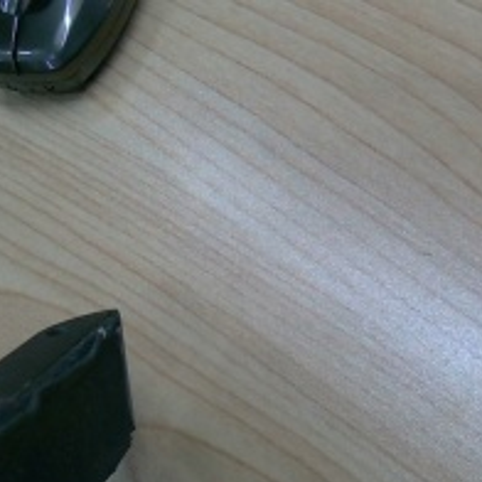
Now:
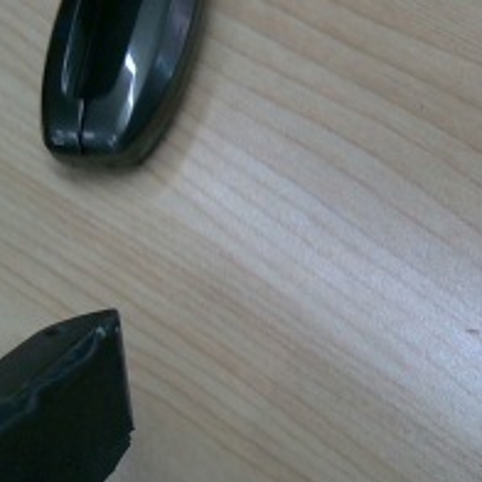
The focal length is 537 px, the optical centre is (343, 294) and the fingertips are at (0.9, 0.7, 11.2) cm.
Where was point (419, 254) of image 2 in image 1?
[376, 180]
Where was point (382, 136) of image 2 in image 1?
[336, 62]
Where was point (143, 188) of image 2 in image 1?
[85, 114]
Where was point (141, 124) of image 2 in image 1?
[81, 43]
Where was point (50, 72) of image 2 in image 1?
out of view
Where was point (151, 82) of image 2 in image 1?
[91, 2]
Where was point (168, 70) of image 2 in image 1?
out of view
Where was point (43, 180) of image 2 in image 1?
out of view
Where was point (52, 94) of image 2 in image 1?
out of view
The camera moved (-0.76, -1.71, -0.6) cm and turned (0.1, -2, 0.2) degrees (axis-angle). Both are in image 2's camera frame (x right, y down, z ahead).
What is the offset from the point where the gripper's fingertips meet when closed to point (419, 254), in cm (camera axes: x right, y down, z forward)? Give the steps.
In image 1: (376, 180)
Lens distortion: small
Corrected for the turn = (376, 180) rotated by (-0.1, 2, -0.2) degrees = (394, 181)
Parallax in y = 181 − 254 = -73 px
Pixels from centre = 181 − 294 = -113 px
Depth = (focal length × move down − pixels from centre × move ahead) ÷ parallax = (537 × (-1.71) − (-113) × (-0.6)) ÷ (-73) = (-918.27 − 67.8) ÷ (-73) = -986.07 ÷ (-73) = 13.5 cm
Right of the camera = (x − centre x) × depth ÷ focal length = (419 − 343) × 13.5 ÷ 537 = 1.9 cm
Down from the camera = (y − centre y) × depth ÷ focal length = (254 − 294) × 13.5 ÷ 537 = -1.0 cm
Offset = (right, down, depth) − fingertips = (1.9, -1.0, 13.5) − (0.9, 0.7, 11.2) = (1.0, -1.7, 2.3) cm
Would the fingertips close on that exact spot? no
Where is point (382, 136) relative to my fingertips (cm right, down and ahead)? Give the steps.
In image 1: (336, 62)
Lens distortion: small
Corrected for the turn = (336, 62) rotated by (-0.1, 2, -0.2) degrees = (354, 63)
Parallax in y = 63 − 136 = -73 px
Pixels from centre = 63 − 294 = -231 px
Depth = (focal length × move down − pixels from centre × move ahead) ÷ parallax = (537 × (-1.71) − (-231) × (-0.6)) ÷ (-73) = (-918.27 − 138.6) ÷ (-73) = -1056.87 ÷ (-73) = 14.5 cm
Right of the camera = (x − centre x) × depth ÷ focal length = (382 − 343) × 14.5 ÷ 537 = 1.1 cm
Down from the camera = (y − centre y) × depth ÷ focal length = (136 − 294) × 14.5 ÷ 537 = -4.3 cm
Offset = (right, down, depth) − fingertips = (1.1, -4.3, 14.5) − (0.9, 0.7, 11.2) = (0.2, -5.0, 3.3) cm
Would the fingertips close on that exact spot? no
